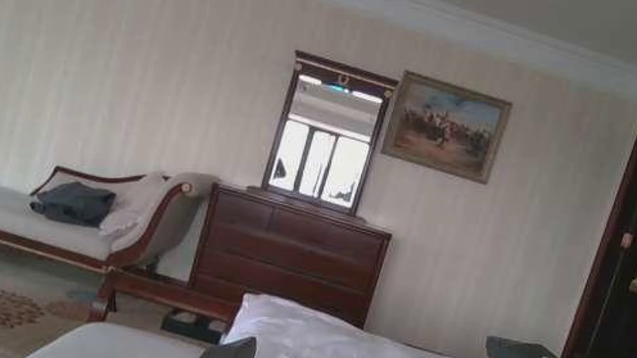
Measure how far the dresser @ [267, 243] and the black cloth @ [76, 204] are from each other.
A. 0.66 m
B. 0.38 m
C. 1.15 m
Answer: C. 1.15 m
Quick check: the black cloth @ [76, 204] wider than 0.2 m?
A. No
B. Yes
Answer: B. Yes
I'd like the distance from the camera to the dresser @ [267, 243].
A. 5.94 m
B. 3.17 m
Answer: B. 3.17 m
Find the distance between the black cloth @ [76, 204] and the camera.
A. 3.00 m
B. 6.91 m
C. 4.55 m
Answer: A. 3.00 m
